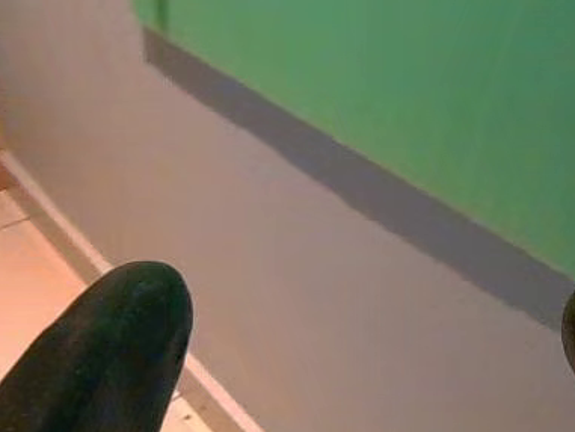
The range from the camera to the spot at [135, 71] is 67.7 cm.
The range from the camera to the spot at [423, 227] is 41.4 cm.
The range from the camera to the spot at [429, 222] is 40.9 cm.
The range from the camera to the spot at [471, 222] is 37.8 cm.
The range from the camera to the spot at [500, 327] is 39.1 cm.
The range from the camera to the spot at [178, 299] is 9.6 cm.
